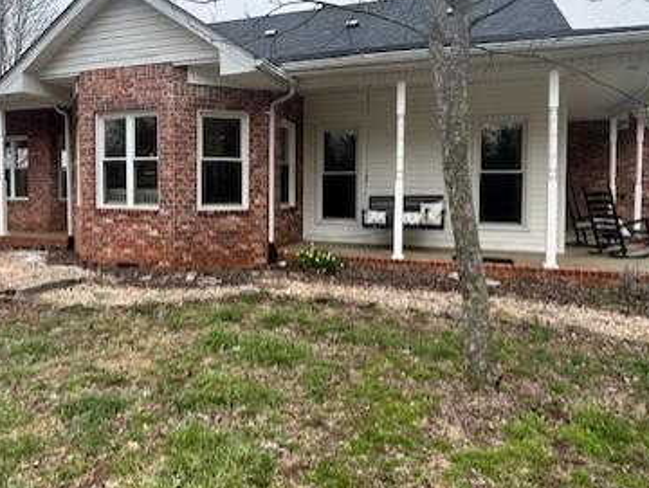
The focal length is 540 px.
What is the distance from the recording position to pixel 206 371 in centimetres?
414

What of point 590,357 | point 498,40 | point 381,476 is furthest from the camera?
point 498,40

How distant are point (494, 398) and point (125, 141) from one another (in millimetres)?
6933

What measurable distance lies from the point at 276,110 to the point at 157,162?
2255 millimetres

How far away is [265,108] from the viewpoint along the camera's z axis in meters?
8.82

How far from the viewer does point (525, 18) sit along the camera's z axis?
34.5 ft

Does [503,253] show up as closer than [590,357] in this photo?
No

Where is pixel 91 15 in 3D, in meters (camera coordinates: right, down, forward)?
(-3.84, -3.76, 8.32)

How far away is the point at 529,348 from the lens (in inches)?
199

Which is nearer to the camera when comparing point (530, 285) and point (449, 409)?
point (449, 409)

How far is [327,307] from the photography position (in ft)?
20.6

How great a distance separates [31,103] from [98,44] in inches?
125

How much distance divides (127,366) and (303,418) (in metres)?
1.63

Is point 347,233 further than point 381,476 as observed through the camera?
Yes

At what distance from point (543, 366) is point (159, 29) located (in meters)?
6.97

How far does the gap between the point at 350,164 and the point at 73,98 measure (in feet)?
18.1

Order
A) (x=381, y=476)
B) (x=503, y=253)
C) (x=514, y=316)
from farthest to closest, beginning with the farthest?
(x=503, y=253) > (x=514, y=316) > (x=381, y=476)

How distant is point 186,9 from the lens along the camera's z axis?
25.7ft

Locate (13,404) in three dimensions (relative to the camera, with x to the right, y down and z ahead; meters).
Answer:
(-2.11, 1.08, 3.58)

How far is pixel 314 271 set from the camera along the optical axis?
835 cm

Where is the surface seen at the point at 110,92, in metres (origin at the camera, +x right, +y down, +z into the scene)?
(-3.50, -2.48, 8.40)

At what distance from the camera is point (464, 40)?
3.87m

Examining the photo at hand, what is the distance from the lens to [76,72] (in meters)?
8.76
